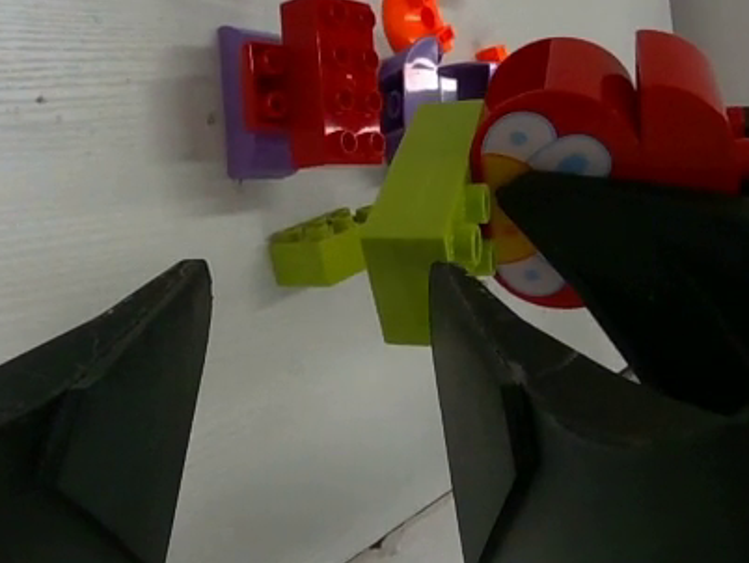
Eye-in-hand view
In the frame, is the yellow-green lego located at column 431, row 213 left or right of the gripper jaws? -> right
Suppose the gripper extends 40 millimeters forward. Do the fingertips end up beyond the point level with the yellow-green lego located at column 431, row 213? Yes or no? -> Yes
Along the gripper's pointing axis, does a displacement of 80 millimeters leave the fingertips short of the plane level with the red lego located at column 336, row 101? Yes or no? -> Yes
